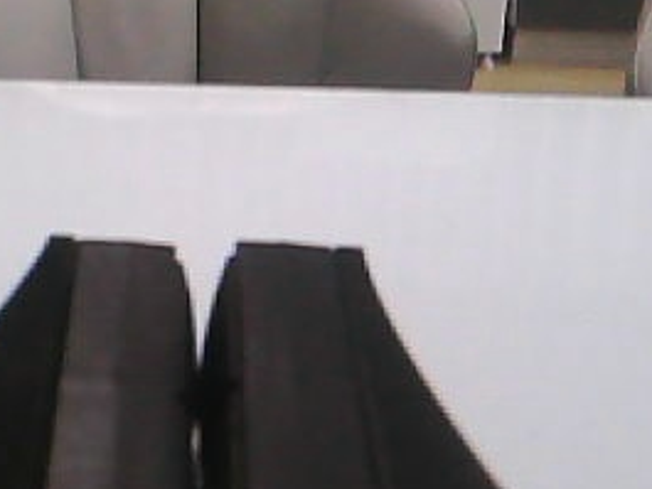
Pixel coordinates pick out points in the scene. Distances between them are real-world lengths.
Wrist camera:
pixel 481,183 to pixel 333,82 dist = 428 millimetres
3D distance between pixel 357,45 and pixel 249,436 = 1101 millimetres
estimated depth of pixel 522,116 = 910 millimetres
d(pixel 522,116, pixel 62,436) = 848 millimetres
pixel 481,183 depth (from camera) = 789 millimetres
